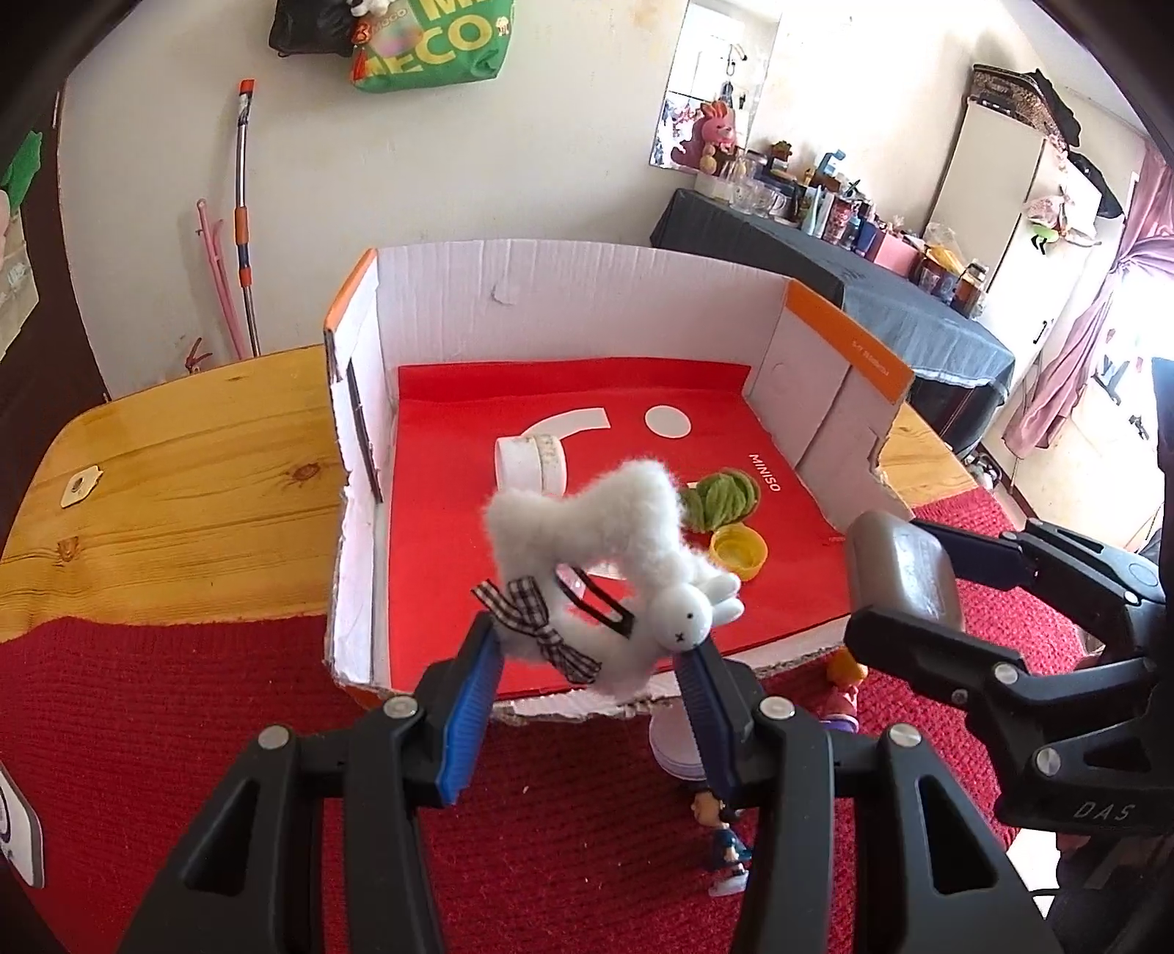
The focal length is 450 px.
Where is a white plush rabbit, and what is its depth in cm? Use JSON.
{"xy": [625, 521], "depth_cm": 9.5}
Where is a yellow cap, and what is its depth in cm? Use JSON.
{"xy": [739, 551], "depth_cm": 22.9}
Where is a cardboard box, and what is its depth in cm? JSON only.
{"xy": [825, 389], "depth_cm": 26.0}
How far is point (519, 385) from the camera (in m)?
0.289
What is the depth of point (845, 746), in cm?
6.8
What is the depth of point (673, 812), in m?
0.148
